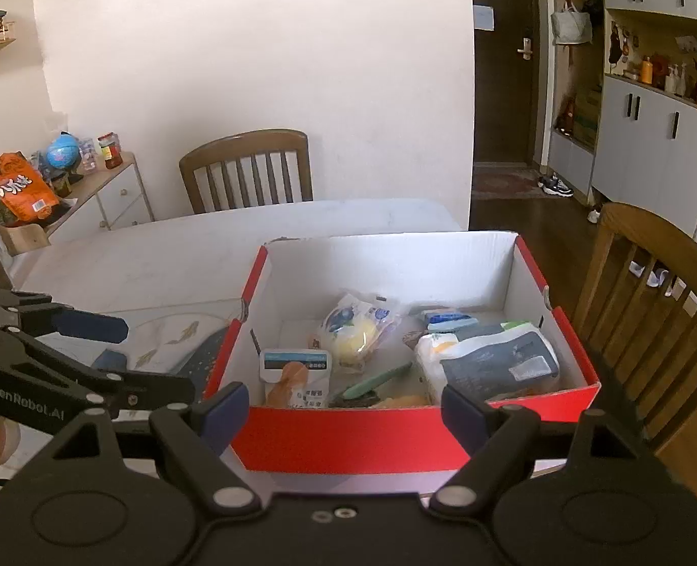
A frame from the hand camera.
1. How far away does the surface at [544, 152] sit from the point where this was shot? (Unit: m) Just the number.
2.69
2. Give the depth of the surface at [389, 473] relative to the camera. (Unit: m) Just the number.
0.29
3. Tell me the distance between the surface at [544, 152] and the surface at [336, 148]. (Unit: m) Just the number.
2.24
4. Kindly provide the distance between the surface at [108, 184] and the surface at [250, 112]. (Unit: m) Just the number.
0.56
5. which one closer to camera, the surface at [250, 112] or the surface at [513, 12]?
surface at [250, 112]
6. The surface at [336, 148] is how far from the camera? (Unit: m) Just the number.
1.30
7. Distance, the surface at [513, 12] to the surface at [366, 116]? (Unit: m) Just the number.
2.16
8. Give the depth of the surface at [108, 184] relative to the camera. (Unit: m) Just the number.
1.08
